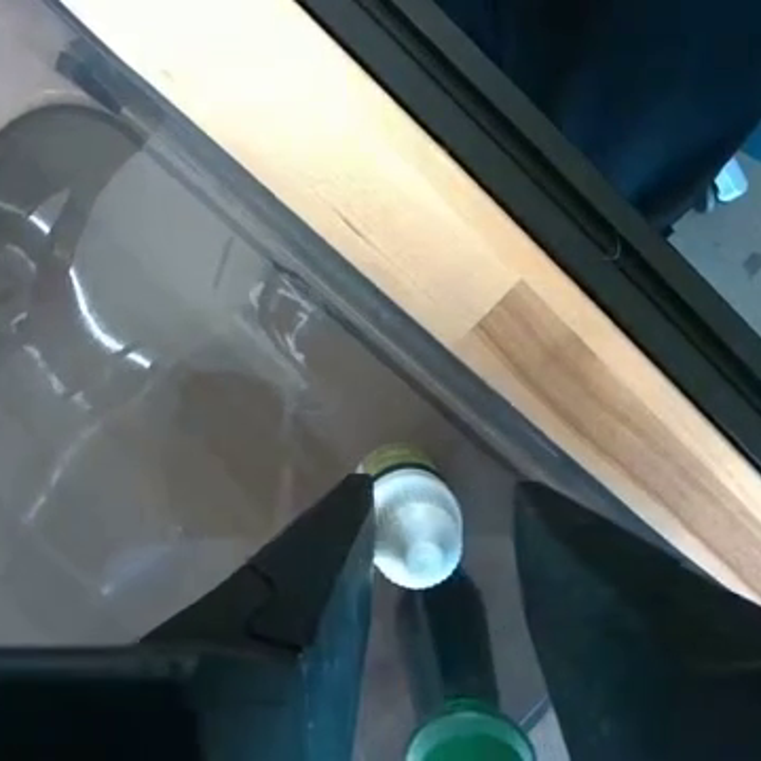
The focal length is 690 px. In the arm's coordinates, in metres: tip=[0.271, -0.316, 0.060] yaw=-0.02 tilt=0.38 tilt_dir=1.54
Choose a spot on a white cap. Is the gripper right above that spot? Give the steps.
White cap: pixel (415, 542)
Where the gripper would land: (444, 503)
Error right in the picture ≈ -0.005 m
Error up in the picture ≈ -0.006 m
Picture right, in the arm's axes = (cos(yaw), sin(yaw)) = (cos(-0.02), sin(-0.02)) = (1.000, -0.020)
Picture up, in the arm's axes = (-sin(yaw), cos(yaw)) = (0.020, 1.000)
Move = error right × picture right + error up × picture up = -0.005 × (1.000, -0.020) + (-0.006) × (0.020, 1.000) = (-0.005, -0.006) m
Target = tip + move = (0.271, -0.316) + (-0.005, -0.006) = (0.266, -0.322) m
Length of the move = √((-0.005)² + (-0.006)²) = 0.008 m
Lined up (within 0.02 m)? 0.008 < 0.02, so yes
